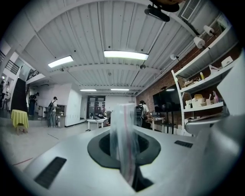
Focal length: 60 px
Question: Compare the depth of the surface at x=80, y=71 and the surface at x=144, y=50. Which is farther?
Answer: Between the surface at x=80, y=71 and the surface at x=144, y=50, the object deeper in the scene is the surface at x=80, y=71.

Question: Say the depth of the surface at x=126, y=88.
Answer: The depth of the surface at x=126, y=88 is 4.11 m.

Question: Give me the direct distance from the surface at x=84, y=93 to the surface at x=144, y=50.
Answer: The estimated distance from the surface at x=144, y=50 to the surface at x=84, y=93 is 5.16 m.

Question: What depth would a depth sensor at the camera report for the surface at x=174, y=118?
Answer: The distance between the lens and the surface at x=174, y=118 is 1.55 m.

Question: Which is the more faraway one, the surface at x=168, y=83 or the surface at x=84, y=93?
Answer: When the surface at x=168, y=83 and the surface at x=84, y=93 are compared by camera distance, the farther is the surface at x=84, y=93.

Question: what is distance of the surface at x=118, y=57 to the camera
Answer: The distance between the camera and the surface at x=118, y=57 comes out to 1.84 m.

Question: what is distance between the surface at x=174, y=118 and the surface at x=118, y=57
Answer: Measured point to point, the surface at x=174, y=118 and the surface at x=118, y=57 are 2.94 m apart.

